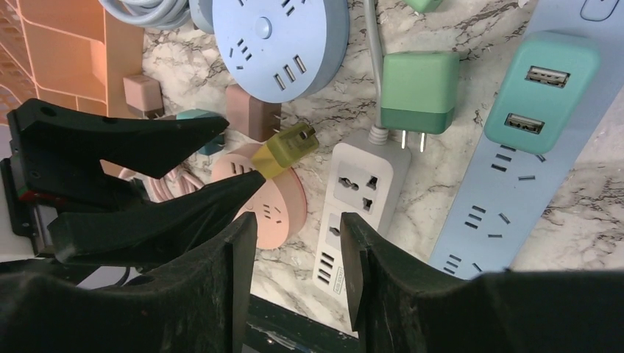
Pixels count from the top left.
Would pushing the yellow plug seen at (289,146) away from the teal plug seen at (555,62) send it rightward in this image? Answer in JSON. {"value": "no"}
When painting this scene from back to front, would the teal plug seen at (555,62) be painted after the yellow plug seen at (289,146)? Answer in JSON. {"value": "yes"}
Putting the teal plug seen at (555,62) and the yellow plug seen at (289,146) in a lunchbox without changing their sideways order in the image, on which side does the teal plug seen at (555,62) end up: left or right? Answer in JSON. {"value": "right"}
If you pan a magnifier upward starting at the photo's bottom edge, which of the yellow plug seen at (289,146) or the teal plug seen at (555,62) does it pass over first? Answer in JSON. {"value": "the yellow plug"}
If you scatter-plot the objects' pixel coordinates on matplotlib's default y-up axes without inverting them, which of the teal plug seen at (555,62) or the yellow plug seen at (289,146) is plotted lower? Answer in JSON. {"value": "the teal plug"}
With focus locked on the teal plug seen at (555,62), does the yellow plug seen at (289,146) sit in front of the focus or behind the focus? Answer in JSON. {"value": "behind the focus"}
